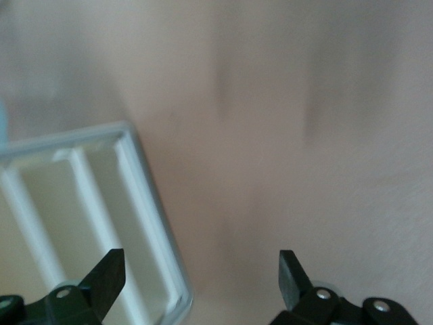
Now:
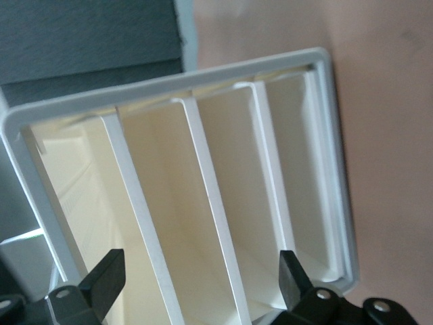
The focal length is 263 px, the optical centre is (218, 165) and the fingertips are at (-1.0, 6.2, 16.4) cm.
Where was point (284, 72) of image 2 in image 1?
[100, 140]
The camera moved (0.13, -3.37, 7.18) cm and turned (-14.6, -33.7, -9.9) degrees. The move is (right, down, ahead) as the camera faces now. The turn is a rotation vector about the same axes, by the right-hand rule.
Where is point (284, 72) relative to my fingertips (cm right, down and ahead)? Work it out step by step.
Match in image 1: (100, 140)
Lens distortion: small, but the shift is too small to rely on once the turn is undone
Depth ≈ 26.2 cm
Right of the camera = (x - centre x) × depth / focal length = (284 - 218) × 26.2 / 263 = 6.6 cm
Down from the camera = (y - centre y) × depth / focal length = (72 - 165) × 26.2 / 263 = -9.3 cm
Offset = (right, down, depth) - fingertips = (6.6, -9.3, 26.2) - (-1.0, 6.2, 16.4) = (7.6, -15.5, 9.8) cm
Would closing now pinch that exact spot? no
